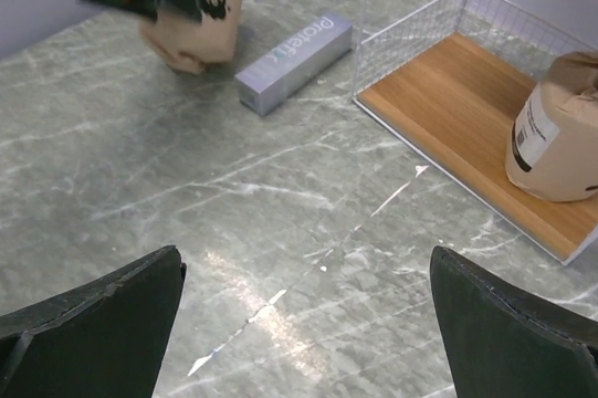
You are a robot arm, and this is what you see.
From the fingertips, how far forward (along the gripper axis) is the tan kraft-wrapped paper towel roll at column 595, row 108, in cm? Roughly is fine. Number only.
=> 21
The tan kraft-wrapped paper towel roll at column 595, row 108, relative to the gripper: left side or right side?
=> right
